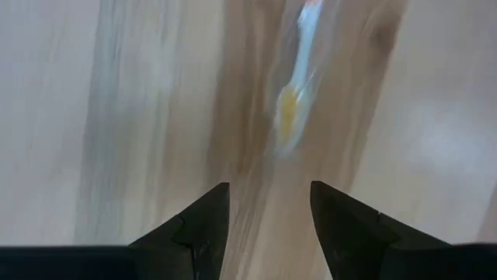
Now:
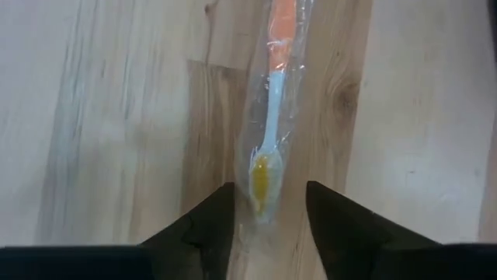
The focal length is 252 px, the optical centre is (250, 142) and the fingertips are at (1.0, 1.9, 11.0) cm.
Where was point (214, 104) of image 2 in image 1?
[248, 35]
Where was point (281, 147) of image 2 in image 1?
[309, 83]
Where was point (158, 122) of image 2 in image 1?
[192, 51]
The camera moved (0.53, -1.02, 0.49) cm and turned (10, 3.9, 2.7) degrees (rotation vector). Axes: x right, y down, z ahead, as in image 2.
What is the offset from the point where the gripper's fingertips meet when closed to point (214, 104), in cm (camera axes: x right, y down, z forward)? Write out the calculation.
Same point in image 1: (248, 35)
Lens distortion: small
With the camera's turn undone = (248, 35) rotated by (-10, -3.9, -2.7) degrees = (228, 84)
Disparity in y = 84 − 104 = -20 px
Pixels from centre = 84 − 142 = -58 px
Depth = (focal length × move down − pixels from centre × move ahead) ÷ disparity = (252 × (-1.02) − (-58) × 0.49) ÷ (-20) = (-257.04 − (-28.42)) ÷ (-20) = -228.62 ÷ (-20) = 11.4 cm
Right of the camera = (x − centre x) × depth ÷ focal length = (214 − 250) × 11.4 ÷ 252 = -1.6 cm
Down from the camera = (y − centre y) × depth ÷ focal length = (104 − 142) × 11.4 ÷ 252 = -1.7 cm
Offset = (right, down, depth) − fingertips = (-1.6, -1.7, 11.4) − (1.0, 1.9, 11.0) = (-2.6, -3.6, 0.4) cm
Between the fingers? no
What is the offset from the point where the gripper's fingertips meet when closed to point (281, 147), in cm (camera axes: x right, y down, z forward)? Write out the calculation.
Same point in image 1: (309, 83)
Lens distortion: small
With the camera's turn undone = (309, 83) rotated by (-10, -3.9, -2.7) degrees = (288, 126)
Disparity in y = 126 − 147 = -21 px
Pixels from centre = 126 − 142 = -16 px
Depth = (focal length × move down − pixels from centre × move ahead) ÷ disparity = (252 × (-1.02) − (-16) × 0.49) ÷ (-21) = (-257.04 − (-7.84)) ÷ (-21) = -249.2 ÷ (-21) = 11.9 cm
Right of the camera = (x − centre x) × depth ÷ focal length = (281 − 250) × 11.9 ÷ 252 = 1.5 cm
Down from the camera = (y − centre y) × depth ÷ focal length = (147 − 142) × 11.9 ÷ 252 = 0.2 cm
Offset = (right, down, depth) − fingertips = (1.5, 0.2, 11.9) − (1.0, 1.9, 11.0) = (0.5, -1.7, 0.9) cm
Between the fingers? maybe
